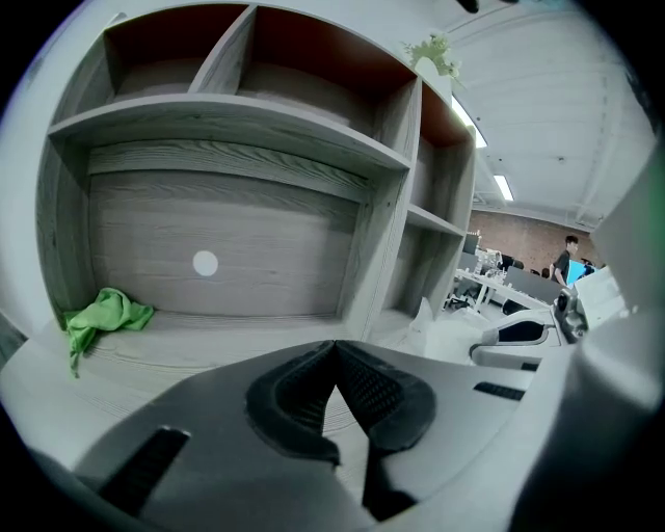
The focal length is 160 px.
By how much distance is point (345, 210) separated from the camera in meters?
0.325

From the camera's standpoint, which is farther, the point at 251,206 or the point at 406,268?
the point at 406,268

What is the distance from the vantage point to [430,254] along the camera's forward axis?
1.391 feet

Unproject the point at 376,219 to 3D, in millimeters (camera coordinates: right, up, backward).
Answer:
(80, 87, -279)

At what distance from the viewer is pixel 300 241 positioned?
30.9 cm

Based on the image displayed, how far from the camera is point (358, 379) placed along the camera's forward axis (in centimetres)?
7.5

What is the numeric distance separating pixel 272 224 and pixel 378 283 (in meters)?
0.220

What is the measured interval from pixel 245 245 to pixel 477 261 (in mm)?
2602

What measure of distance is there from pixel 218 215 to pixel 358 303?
0.313 m

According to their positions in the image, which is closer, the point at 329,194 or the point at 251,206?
the point at 251,206

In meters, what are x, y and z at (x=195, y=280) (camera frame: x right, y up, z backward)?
(-0.263, -0.026, -0.243)

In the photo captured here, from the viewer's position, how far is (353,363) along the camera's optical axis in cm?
8.2

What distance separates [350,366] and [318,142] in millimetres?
255

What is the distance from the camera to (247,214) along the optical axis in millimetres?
254

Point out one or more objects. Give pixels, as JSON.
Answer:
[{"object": "green cloth", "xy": [104, 313]}]

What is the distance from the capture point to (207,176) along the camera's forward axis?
0.665 feet

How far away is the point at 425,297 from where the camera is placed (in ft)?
1.395

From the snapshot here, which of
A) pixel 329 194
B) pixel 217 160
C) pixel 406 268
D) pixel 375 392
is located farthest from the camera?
pixel 406 268
